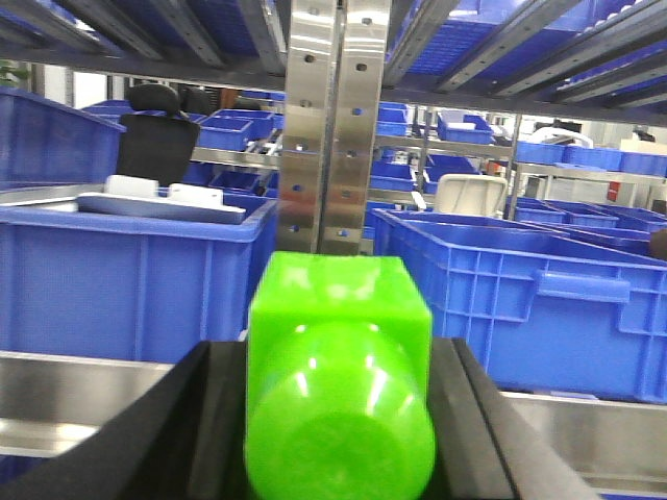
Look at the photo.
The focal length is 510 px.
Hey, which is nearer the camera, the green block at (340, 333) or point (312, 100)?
the green block at (340, 333)
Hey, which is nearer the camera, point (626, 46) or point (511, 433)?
point (511, 433)
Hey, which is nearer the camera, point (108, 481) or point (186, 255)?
point (108, 481)
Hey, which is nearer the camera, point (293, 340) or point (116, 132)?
point (293, 340)
